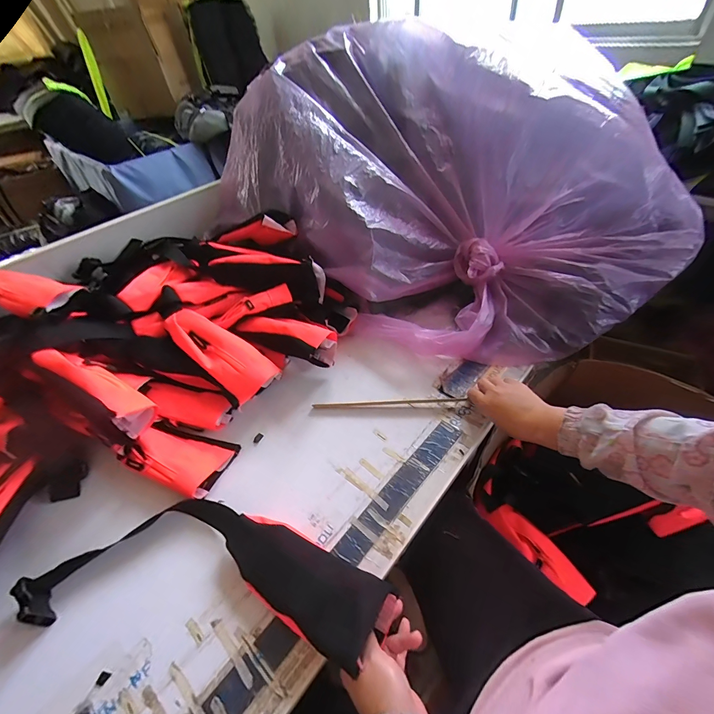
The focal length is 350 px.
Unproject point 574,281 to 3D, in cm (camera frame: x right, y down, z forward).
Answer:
(39.1, -13.6, 62.0)

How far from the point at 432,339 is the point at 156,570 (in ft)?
1.76

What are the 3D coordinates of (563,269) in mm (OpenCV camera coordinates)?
(380, -161, 636)

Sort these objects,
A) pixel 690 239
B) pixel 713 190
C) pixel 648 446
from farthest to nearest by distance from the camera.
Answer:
pixel 713 190, pixel 690 239, pixel 648 446

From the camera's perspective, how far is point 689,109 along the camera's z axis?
3.626 ft

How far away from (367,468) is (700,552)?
2.240 ft

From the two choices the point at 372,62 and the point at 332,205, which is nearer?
the point at 332,205

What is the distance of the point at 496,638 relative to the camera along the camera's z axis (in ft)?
1.70

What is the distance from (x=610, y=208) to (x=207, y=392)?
2.739 feet

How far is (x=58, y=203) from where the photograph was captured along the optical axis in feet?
5.63

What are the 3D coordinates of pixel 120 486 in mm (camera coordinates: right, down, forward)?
(-368, 202, 561)

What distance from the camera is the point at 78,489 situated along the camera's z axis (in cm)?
56.6

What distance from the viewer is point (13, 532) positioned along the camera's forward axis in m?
0.53

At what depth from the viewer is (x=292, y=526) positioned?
0.50 m

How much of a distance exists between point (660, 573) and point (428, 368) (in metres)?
0.61

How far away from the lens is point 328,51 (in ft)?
2.75

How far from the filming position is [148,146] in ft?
7.36

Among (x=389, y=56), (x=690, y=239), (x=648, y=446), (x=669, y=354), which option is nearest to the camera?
(x=648, y=446)

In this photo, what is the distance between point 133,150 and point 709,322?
290.6 cm

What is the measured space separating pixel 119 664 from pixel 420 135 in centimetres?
99.4

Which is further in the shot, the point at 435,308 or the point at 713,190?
the point at 713,190

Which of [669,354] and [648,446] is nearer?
[648,446]

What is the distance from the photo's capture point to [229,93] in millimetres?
2126
